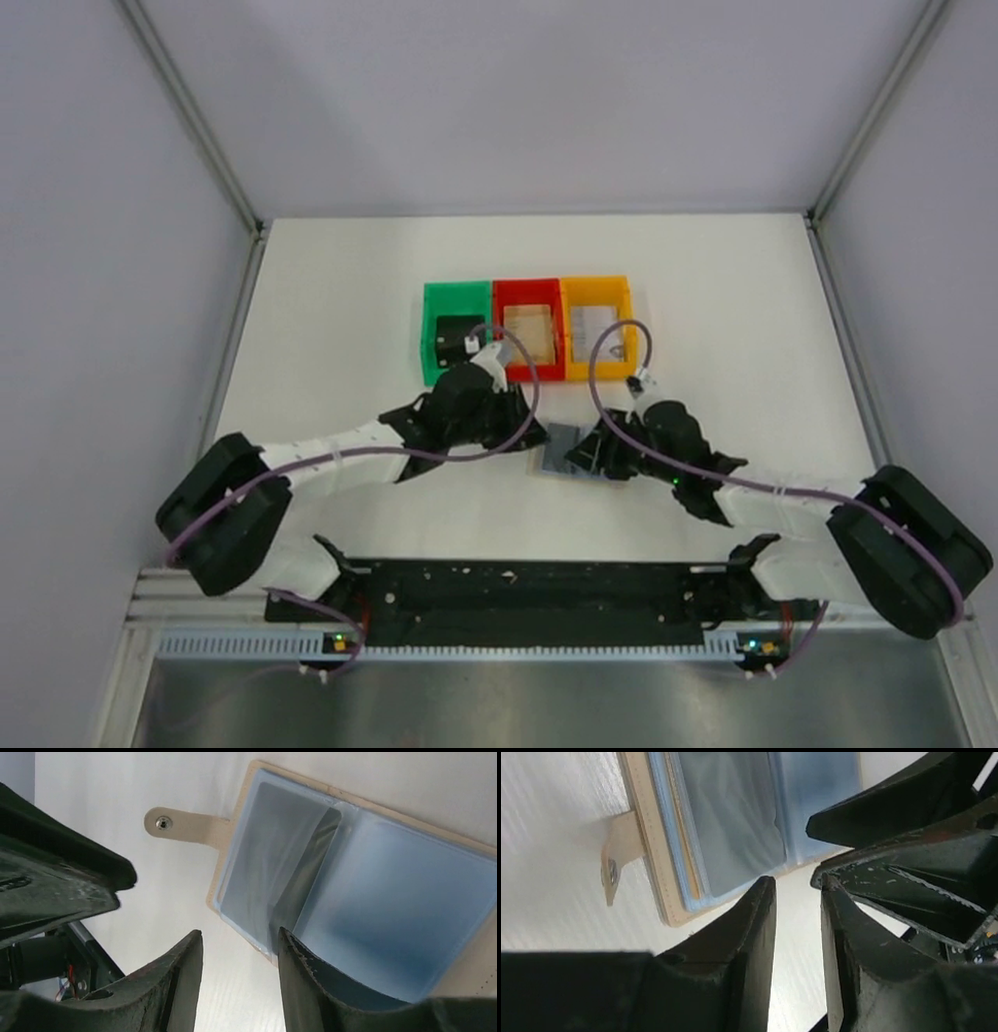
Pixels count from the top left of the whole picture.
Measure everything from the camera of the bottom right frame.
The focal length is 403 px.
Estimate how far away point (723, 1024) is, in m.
0.055
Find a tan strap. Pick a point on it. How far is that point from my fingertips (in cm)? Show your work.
Where the fingertips would meet: at (797, 885), depth ≈ 14.9 cm
Tan strap: at (613, 856), depth ≈ 17.9 cm
Forward = object depth - fingertip depth = 17.9 - 14.9 = 3.0 cm
Right of the fingertips ≈ -8.2 cm
Down from the fingertips ≈ -0.9 cm
Distance = sqrt(forward^2 + right^2 + down^2) = sqrt(3.0^2 + (-8.2)^2 + (-0.9)^2) = 8.8 cm
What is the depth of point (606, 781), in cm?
17.5
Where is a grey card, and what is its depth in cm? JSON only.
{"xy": [722, 805], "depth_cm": 20.9}
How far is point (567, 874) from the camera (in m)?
0.169
